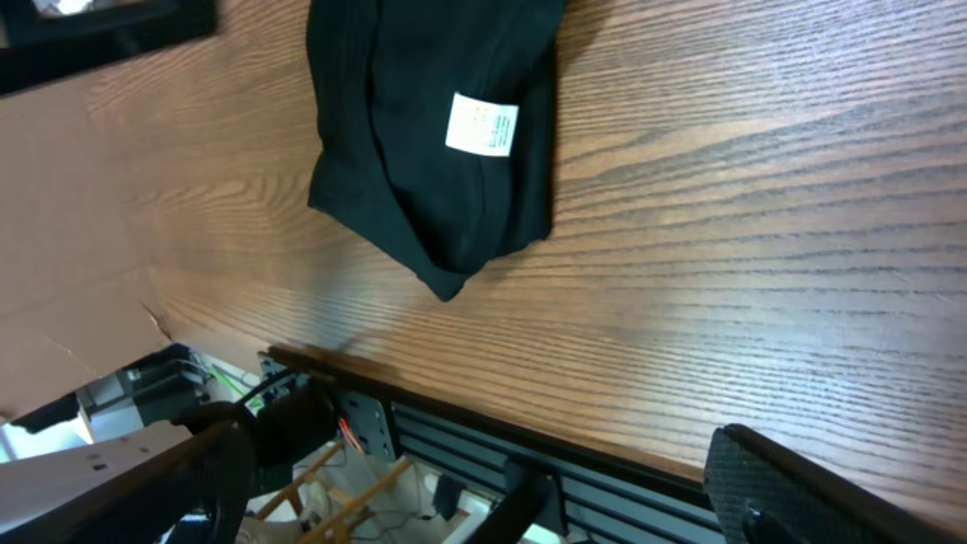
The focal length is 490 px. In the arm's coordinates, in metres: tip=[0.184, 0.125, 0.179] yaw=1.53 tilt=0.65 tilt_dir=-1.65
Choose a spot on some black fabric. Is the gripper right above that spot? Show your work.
Black fabric: at (447, 206)
Going straight down, the gripper lands at: (721, 218)
Error right in the picture ≈ -0.161 m
Error up in the picture ≈ -0.020 m (as if seen from straight overhead; perspective puts the point's pixel above the landing spot)
Picture right, in the arm's axes = (cos(yaw), sin(yaw)) = (cos(1.53), sin(1.53)) = (0.041, 0.999)
Picture up, in the arm's axes = (-sin(yaw), cos(yaw)) = (-0.999, 0.041)
Move = error right × picture right + error up × picture up = -0.161 × (0.041, 0.999) + (-0.020) × (-0.999, 0.041) = (0.013, -0.162) m
Target = tip + move = (0.184, 0.125) + (0.013, -0.162) = (0.197, -0.037) m
Length of the move = √(0.013² + (-0.162)²) = 0.163 m
Lined up (within 0.02 m)? 0.163 ≥ 0.02, so no
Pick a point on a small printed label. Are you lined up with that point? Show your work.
Small printed label: at (481, 120)
Going straight down, the gripper lands at: (721, 218)
Error right in the picture ≈ -0.107 m
Error up in the picture ≈ 0.042 m
Picture right, in the arm's axes = (cos(yaw), sin(yaw)) = (cos(1.53), sin(1.53)) = (0.041, 0.999)
Picture up, in the arm's axes = (-sin(yaw), cos(yaw)) = (-0.999, 0.041)
Move = error right × picture right + error up × picture up = -0.107 × (0.041, 0.999) + 0.042 × (-0.999, 0.041) = (-0.046, -0.105) m
Target = tip + move = (0.184, 0.125) + (-0.046, -0.105) = (0.138, 0.020) m
Length of the move = √((-0.046)² + (-0.105)²) = 0.115 m
Lined up (within 0.02 m)? 0.115 ≥ 0.02, so no
